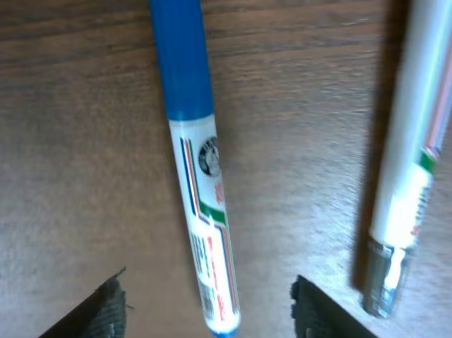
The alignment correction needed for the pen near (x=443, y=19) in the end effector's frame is 2.5 inches to the right and 2.9 inches up.
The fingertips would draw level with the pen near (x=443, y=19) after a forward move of 1.1 inches.
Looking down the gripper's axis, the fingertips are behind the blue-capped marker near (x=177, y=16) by 1.0 inches.
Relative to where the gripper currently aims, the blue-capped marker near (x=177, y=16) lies 0.4 inches to the left and 2.9 inches up.
